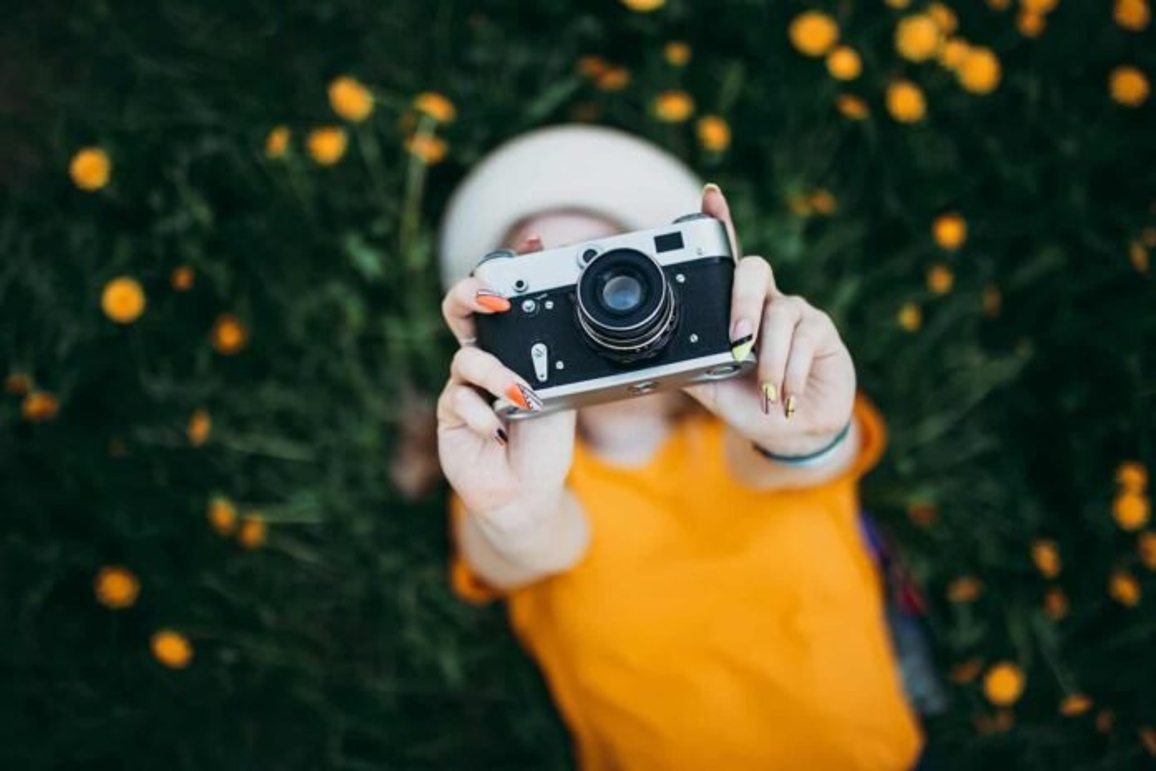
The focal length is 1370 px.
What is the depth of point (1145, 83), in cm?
107.5
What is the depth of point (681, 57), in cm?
110.3
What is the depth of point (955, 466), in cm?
116.5
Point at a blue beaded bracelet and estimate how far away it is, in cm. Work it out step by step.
Location: (809, 456)
Opposite edges: (764, 457), (849, 432)
Size in pixels = √((849 − 764)² + (457 − 432)²) = 89 px
Real size ≈ 5.4 cm
Depth = focal length × real size / size in pixels = 1370 × 5.4 / 89 = 83.1 cm
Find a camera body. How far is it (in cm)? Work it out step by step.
Location: (613, 314)
Opposite edges: (480, 341), (729, 294)
Size in pixels = √((729 − 480)² + (341 − 294)²) = 253 px
Real size ≈ 13.5 cm
Depth = focal length × real size / size in pixels = 1370 × 13.5 / 253 = 73.1 cm
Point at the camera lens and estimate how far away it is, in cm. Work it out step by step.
Location: (626, 306)
Opposite edges: (610, 251), (641, 358)
Size in pixels = √((641 − 610)² + (358 − 251)²) = 111 px
Real size ≈ 5.7 cm
Depth = focal length × real size / size in pixels = 1370 × 5.7 / 111 = 70.4 cm
